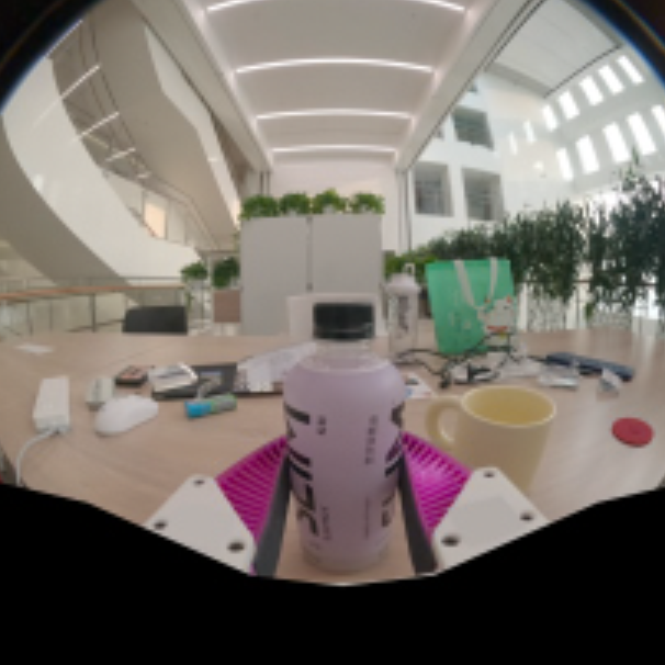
| the white mouse at pixel (130, 416) range from camera (centimetres) | 32.3 |
| estimated depth of the green container at pixel (462, 307) (centimetres) | 72.4 |
| the white mouse at pixel (130, 416) distance from the point at (258, 432) (centimetres) | 19.9 |
| closer: the white plastic bottle at pixel (344, 446) or the point at (482, 139) | white plastic bottle at pixel (344, 446) |
| camera depth of the point at (465, 232) (centimetres) | 410.7 |
